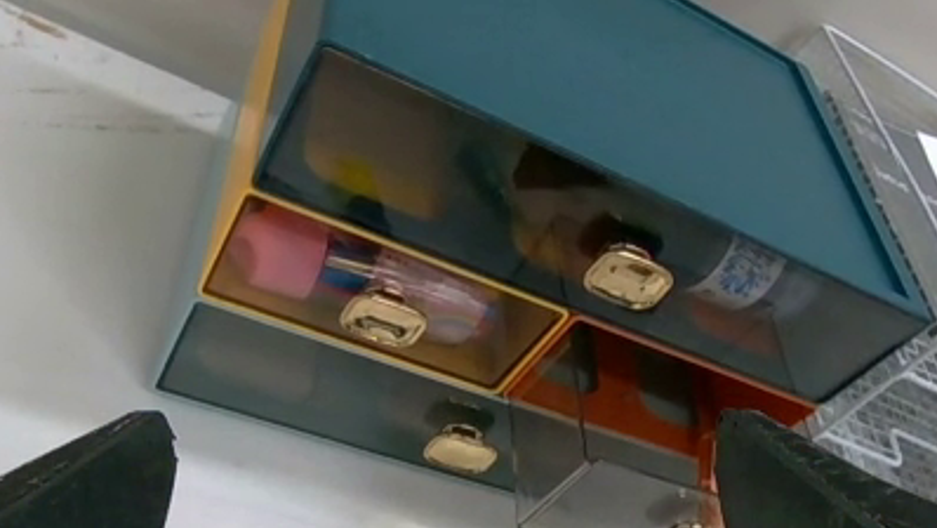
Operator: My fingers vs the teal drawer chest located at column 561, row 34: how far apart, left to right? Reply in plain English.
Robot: The sideways correction needed to align the end effector with the teal drawer chest located at column 561, row 34 is 50 mm to the right.
